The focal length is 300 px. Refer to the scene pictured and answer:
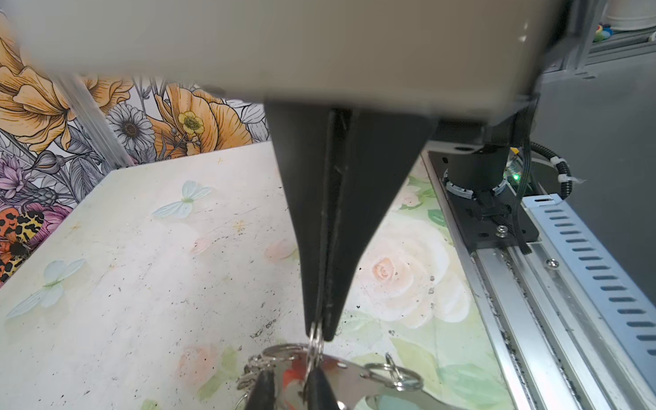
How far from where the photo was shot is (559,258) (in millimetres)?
329

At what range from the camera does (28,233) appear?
0.528m

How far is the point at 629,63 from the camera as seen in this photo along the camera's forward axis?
58.9cm

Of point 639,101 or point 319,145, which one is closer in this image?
point 319,145

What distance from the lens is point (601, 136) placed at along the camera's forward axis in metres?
0.460

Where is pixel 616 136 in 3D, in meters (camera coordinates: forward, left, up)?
(0.454, -0.379, 0.084)

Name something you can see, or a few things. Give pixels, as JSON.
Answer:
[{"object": "keys", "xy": [292, 375]}]

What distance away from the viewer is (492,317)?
295 mm

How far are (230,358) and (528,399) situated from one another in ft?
0.847

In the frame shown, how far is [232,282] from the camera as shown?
0.371 metres

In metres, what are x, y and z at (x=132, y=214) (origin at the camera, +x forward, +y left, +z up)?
(0.530, 0.373, -0.017)

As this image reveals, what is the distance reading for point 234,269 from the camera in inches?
15.20

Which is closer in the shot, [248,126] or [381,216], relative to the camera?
[381,216]

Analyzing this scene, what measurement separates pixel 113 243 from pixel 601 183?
698mm

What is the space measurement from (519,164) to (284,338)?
0.363 m

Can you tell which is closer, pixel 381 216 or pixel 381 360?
pixel 381 216

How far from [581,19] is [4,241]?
2.565 feet

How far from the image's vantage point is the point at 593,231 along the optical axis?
1.145ft
